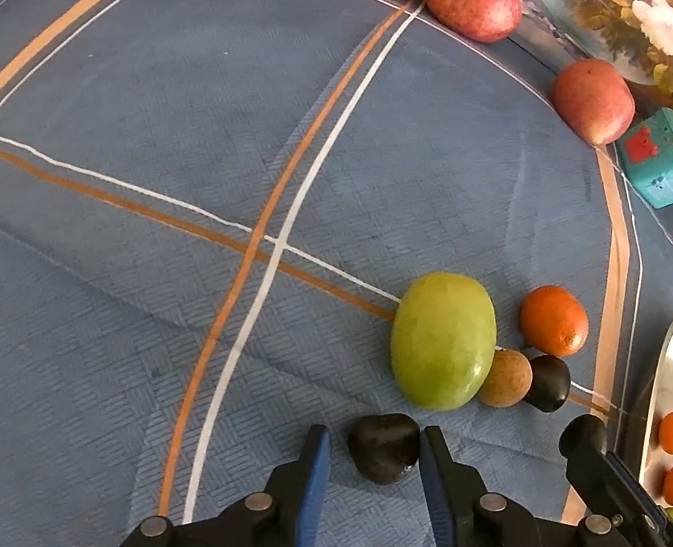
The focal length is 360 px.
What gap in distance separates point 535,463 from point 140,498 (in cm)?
18.1

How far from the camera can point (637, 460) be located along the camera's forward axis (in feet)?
0.43

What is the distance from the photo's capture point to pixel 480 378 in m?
0.11

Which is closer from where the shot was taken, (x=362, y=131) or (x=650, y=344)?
(x=362, y=131)

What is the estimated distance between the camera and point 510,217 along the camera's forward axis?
0.575 feet

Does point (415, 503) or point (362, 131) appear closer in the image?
point (415, 503)

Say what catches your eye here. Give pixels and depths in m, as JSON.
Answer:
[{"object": "green mango", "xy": [443, 339], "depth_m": 0.110}]

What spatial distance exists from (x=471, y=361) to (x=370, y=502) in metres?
0.07

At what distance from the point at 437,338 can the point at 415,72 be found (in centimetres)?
16.8

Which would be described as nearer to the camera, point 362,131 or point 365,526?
point 365,526

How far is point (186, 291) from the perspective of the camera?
12.1 centimetres

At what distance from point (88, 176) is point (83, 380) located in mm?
85

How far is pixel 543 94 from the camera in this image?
240 millimetres

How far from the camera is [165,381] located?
0.11 m

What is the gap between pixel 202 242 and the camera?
0.421 ft

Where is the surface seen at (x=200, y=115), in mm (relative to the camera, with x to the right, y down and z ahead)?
(-63, -75, 145)

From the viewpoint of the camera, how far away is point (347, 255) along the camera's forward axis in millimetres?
143

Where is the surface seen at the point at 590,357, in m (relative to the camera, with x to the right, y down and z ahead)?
(0.152, 0.044, 0.168)
